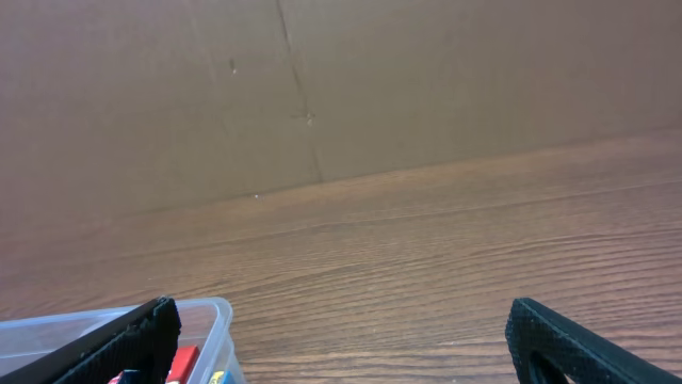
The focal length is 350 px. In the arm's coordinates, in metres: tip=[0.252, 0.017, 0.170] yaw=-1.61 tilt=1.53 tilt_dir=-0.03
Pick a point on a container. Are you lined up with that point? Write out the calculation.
Container: at (32, 336)
Spot straight below the gripper: below the image
Offset right in the image: about -0.272 m
Offset up in the image: about 0.121 m
Image right, in the arm's axes = (cos(yaw), sin(yaw)) = (cos(-1.61), sin(-1.61)) = (-0.039, -0.999)
Image up, in the arm's axes = (-sin(yaw), cos(yaw)) = (0.999, -0.039)
Move = offset right * image right + offset up * image up = -0.272 * (-0.039, -0.999) + 0.121 * (0.999, -0.039) = (0.131, 0.267) m
New position = tip + move = (0.252, 0.017) + (0.131, 0.267) = (0.383, 0.284) m
Length of the move = sqrt(0.131^2 + 0.267^2) = 0.297 m
Lined up (within 0.02 m)? 0.297 >= 0.02, so no
